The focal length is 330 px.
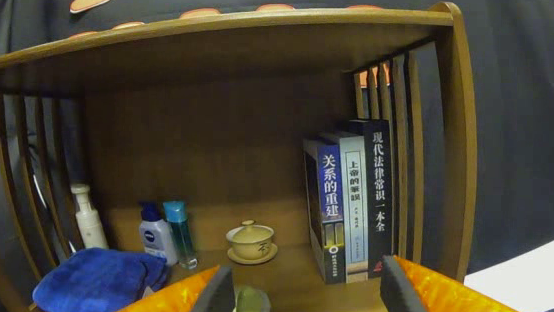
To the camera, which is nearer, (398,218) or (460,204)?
(460,204)

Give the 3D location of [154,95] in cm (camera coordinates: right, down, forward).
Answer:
(-24.4, -13.3, 60.6)

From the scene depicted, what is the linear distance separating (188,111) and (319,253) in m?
0.383

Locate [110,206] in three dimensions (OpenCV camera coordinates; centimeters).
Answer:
(-36.0, 12.9, 63.8)

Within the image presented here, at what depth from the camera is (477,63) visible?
1009 millimetres

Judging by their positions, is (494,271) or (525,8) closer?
(494,271)

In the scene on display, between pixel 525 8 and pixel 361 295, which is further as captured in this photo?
pixel 525 8

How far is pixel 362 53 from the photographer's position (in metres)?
0.415

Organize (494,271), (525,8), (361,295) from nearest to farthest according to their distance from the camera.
(361,295) < (494,271) < (525,8)

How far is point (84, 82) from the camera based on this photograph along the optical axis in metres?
0.422

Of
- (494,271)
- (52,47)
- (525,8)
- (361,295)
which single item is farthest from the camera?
(525,8)

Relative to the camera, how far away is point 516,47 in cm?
93.6

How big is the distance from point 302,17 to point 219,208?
0.485 m

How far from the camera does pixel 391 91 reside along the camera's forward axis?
1.385ft

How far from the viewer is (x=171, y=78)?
19.92 inches

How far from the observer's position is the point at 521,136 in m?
0.972

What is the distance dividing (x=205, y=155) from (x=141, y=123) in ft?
0.494

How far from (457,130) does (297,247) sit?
0.459m

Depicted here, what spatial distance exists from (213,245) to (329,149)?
377 millimetres

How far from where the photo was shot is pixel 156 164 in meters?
0.627

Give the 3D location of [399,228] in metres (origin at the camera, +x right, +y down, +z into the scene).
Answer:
(0.174, 0.122, 0.438)

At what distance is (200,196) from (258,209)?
0.392 feet

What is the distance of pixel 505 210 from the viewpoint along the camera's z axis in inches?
41.18
